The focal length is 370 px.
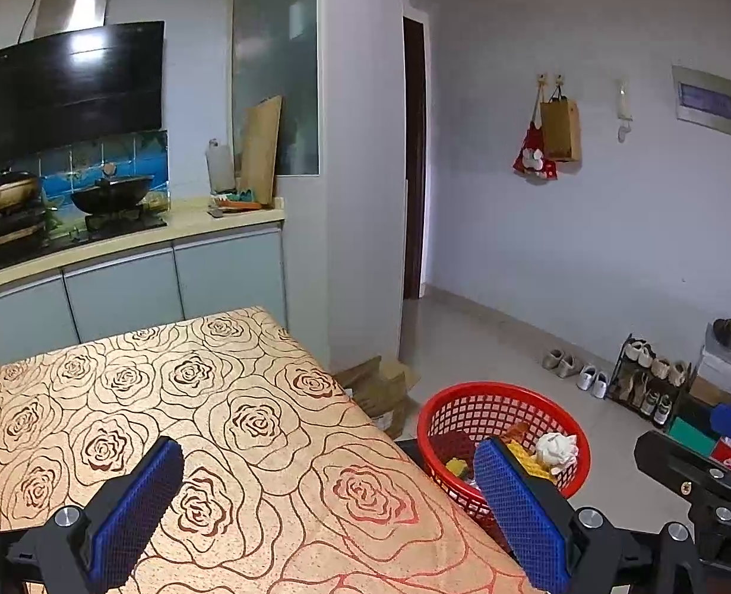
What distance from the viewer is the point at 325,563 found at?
211mm

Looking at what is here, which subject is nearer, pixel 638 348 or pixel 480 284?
pixel 638 348

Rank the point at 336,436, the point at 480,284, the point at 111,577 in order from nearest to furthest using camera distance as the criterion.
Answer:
1. the point at 111,577
2. the point at 336,436
3. the point at 480,284

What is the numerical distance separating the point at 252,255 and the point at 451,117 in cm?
172.8

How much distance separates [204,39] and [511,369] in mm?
2191

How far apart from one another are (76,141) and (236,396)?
1.37 m

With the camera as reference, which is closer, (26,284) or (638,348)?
(26,284)

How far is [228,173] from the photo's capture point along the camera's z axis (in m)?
1.47

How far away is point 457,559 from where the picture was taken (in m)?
0.22

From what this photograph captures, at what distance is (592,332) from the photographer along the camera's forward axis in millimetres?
1743

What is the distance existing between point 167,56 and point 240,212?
90.0 centimetres

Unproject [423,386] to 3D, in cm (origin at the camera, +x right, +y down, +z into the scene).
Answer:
(26.5, 39.4, 159.3)

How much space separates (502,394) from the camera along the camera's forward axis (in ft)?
1.47

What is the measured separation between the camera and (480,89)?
1.94m

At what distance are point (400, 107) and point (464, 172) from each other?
127.9 centimetres

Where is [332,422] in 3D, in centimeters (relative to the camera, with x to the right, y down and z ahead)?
(-3.4, 13.1, 36.8)

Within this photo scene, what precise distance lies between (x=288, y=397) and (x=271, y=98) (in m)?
1.14

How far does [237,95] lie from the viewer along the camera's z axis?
4.550 ft

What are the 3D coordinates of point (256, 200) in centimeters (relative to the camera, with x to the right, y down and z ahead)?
(-37.8, -34.9, 122.9)

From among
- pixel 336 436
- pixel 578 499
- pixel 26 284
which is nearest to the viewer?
pixel 336 436

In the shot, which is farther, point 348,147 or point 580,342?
point 580,342

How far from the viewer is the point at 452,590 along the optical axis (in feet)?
0.62

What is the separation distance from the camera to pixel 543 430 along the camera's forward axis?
412 millimetres
